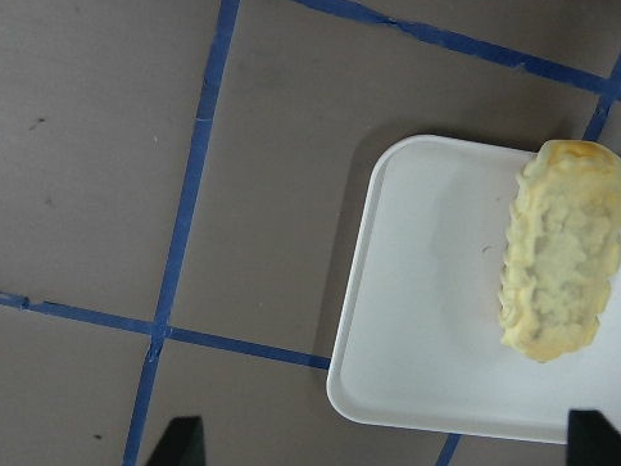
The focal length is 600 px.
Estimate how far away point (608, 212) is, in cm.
33.9
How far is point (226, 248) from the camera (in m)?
0.391
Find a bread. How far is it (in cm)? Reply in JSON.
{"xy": [575, 194], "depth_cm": 33.7}
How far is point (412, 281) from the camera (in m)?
0.407
